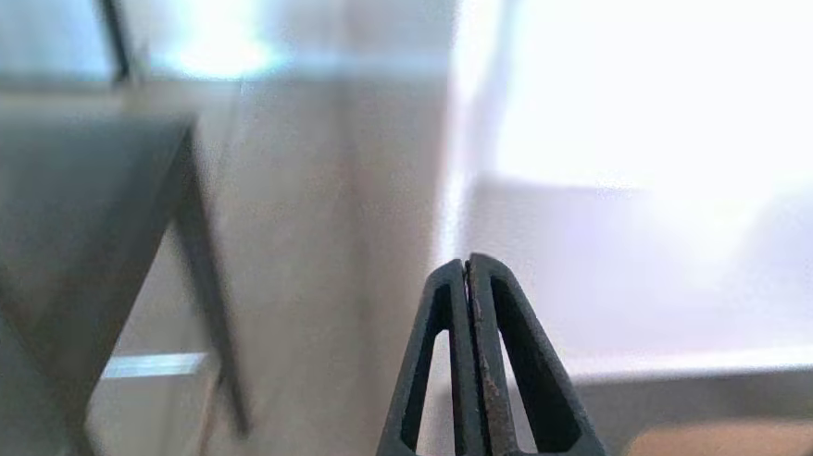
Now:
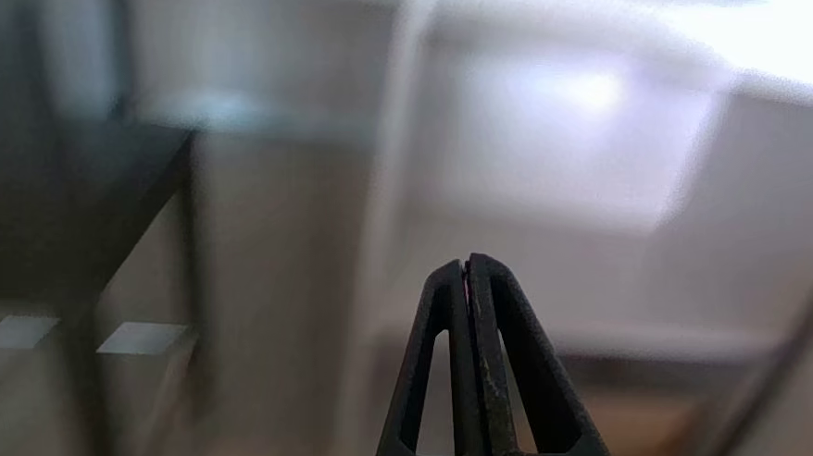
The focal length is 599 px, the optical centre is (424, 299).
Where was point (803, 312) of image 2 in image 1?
out of view
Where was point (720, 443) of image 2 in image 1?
out of view
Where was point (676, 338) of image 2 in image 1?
out of view
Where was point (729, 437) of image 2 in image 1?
out of view
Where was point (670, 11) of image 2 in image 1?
out of view
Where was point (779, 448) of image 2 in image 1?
out of view
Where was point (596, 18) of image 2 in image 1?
out of view
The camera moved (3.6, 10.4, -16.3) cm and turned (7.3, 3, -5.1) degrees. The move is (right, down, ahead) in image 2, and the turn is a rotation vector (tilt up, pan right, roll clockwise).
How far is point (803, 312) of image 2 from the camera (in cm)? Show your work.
Same point in image 1: out of view, so can't triangulate
Estimated depth ≈ 76.3 cm
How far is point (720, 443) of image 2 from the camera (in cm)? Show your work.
Same point in image 1: out of view, so can't triangulate
Estimated depth ≈ 89.6 cm
